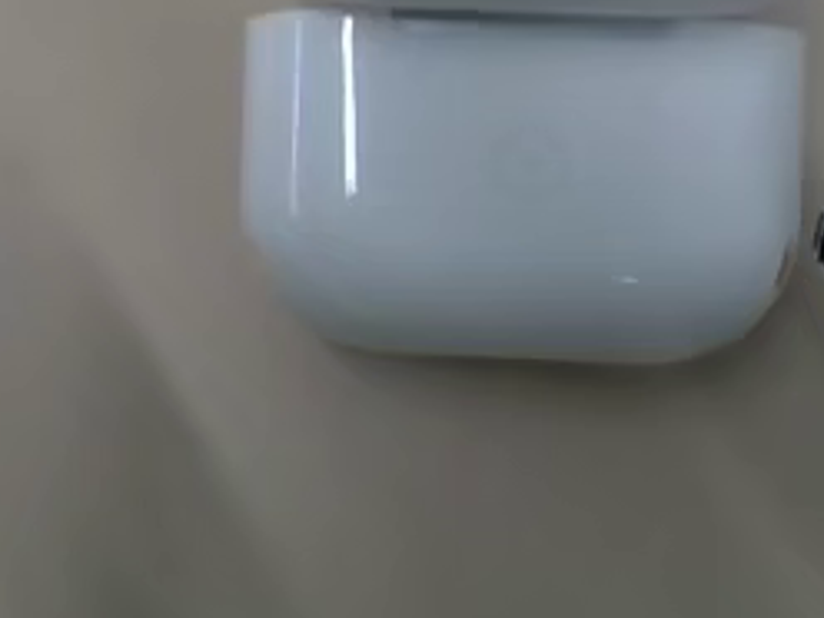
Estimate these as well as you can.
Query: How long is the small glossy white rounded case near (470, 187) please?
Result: 1.7 in.
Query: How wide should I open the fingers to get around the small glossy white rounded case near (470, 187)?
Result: 1.0 in.
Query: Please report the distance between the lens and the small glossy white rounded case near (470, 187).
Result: 4.0 in.
